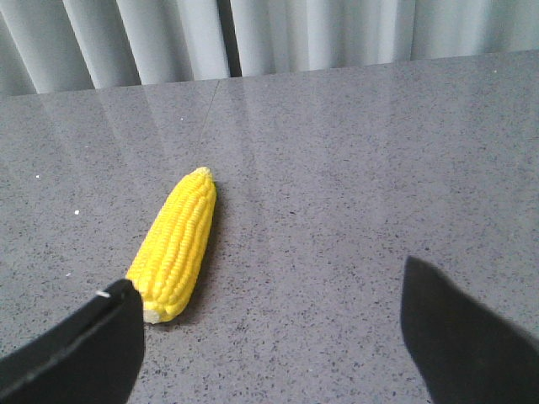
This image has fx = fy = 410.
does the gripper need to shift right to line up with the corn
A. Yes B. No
B. No
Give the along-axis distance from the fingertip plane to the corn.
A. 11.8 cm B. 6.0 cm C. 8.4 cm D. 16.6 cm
D. 16.6 cm
